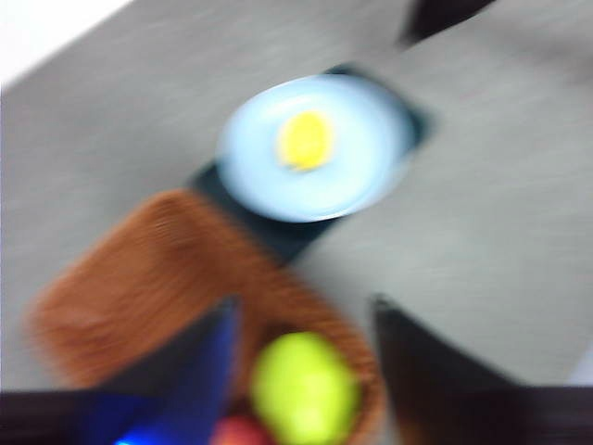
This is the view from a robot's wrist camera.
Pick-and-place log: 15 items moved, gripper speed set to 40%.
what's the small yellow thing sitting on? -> a light blue plate
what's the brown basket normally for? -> It's normally used for holding or carrying things.
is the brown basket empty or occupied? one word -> Occupied
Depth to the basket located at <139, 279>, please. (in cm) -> roughly 44.5cm
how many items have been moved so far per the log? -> 15 items have been moved so far.
